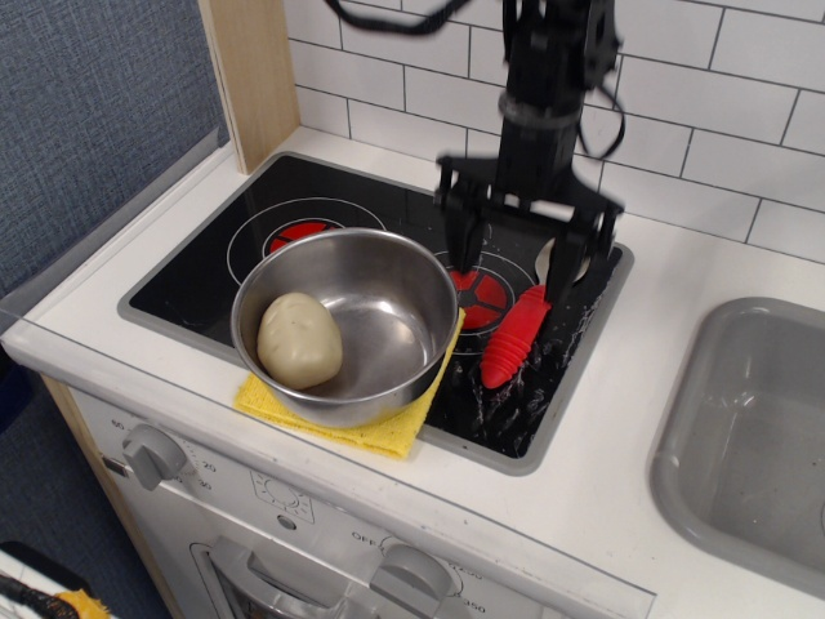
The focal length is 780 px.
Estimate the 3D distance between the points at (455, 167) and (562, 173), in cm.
5.7
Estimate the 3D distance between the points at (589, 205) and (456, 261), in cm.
8.6
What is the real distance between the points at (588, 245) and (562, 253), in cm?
1.5
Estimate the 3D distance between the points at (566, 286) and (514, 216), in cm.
4.7
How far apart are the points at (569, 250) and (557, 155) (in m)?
0.051
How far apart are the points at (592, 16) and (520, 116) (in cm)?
5.7
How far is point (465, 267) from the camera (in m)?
0.457
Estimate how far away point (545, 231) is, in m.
0.419
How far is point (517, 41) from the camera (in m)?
0.358
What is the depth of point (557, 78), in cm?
35.6
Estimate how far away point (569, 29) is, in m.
0.365
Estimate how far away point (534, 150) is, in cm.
38.5
